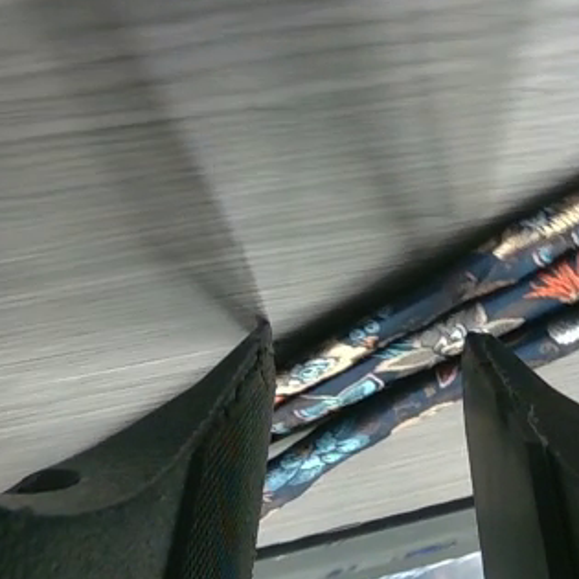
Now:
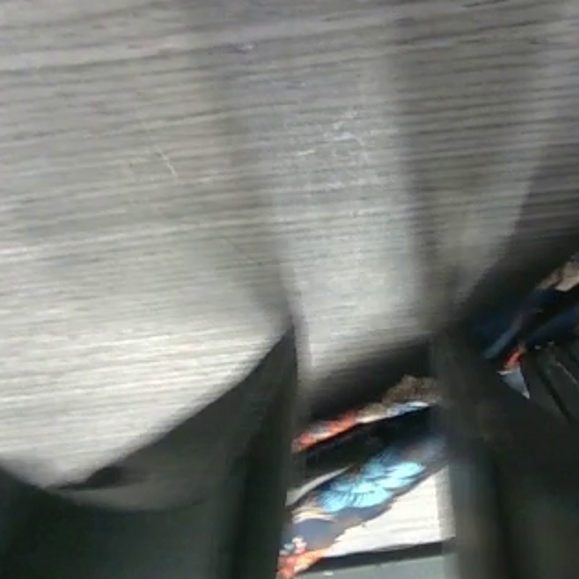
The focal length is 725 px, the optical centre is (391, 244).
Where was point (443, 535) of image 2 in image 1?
[388, 507]
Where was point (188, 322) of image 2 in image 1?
[138, 329]
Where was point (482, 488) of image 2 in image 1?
on the gripper
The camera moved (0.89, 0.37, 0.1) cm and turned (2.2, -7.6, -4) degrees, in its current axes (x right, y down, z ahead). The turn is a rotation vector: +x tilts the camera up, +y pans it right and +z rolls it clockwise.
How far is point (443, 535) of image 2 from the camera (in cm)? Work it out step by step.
Match in image 1: (388, 507)
Lens distortion: small
Corrected for the turn = (388, 507) rotated by (-2.2, 7.6, 4) degrees = (465, 543)
Shift in x = 465 − 443 = 22 px
Pixels from centre = 465 − 391 = 74 px
Depth = (focal length × move right − pixels from centre × move ahead) / shift = (725 × 0.89 − 74 × 0.1) / 22 = (645.25 − 7.4) / 22 = 637.85 / 22 = 29.0 cm
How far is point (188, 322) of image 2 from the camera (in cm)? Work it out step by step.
Match in image 1: (138, 329)
Lens distortion: small
Corrected for the turn = (138, 329) rotated by (-2.2, 7.6, 4) degrees = (235, 340)
Shift in x = 235 − 188 = 47 px
Pixels from centre = 235 − 391 = -156 px
Depth = (focal length × move right − pixels from centre × move ahead) / shift = (725 × 0.89 − (-156) × 0.1) / 47 = (645.25 − (-15.6)) / 47 = 660.85 / 47 = 14.1 cm
